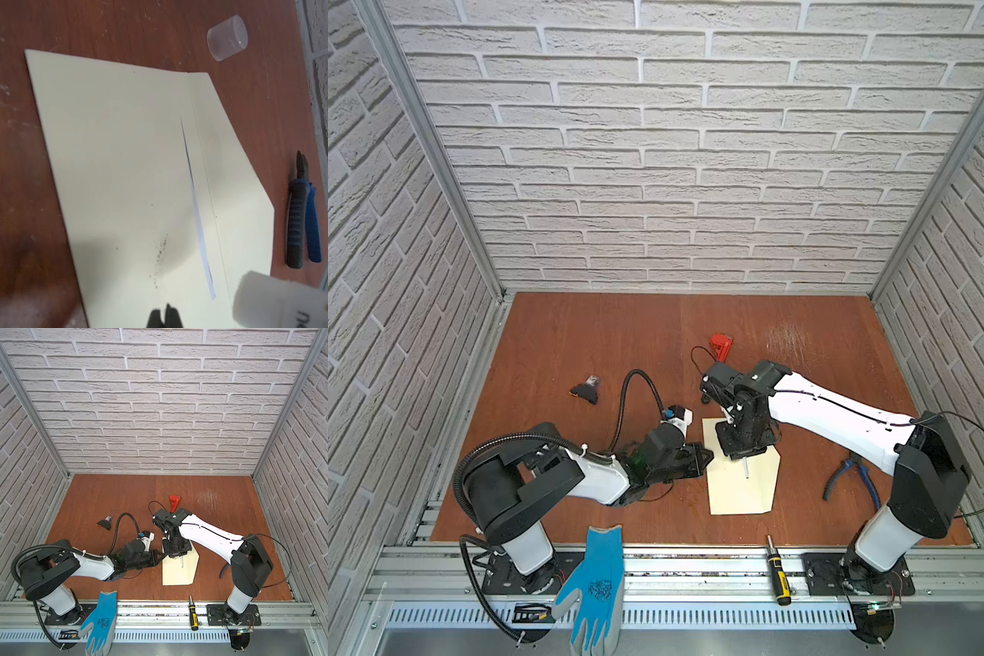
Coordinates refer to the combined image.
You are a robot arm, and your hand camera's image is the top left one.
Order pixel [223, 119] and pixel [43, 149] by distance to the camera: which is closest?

pixel [43, 149]

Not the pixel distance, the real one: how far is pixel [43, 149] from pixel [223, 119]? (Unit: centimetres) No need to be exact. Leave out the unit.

16

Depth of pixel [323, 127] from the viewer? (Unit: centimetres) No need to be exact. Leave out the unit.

55

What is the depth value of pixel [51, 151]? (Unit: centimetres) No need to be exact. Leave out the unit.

10

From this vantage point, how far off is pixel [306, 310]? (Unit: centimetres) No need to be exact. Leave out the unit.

9

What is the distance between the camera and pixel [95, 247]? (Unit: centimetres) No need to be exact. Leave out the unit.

11

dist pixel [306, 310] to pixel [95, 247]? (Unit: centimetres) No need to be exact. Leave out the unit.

9

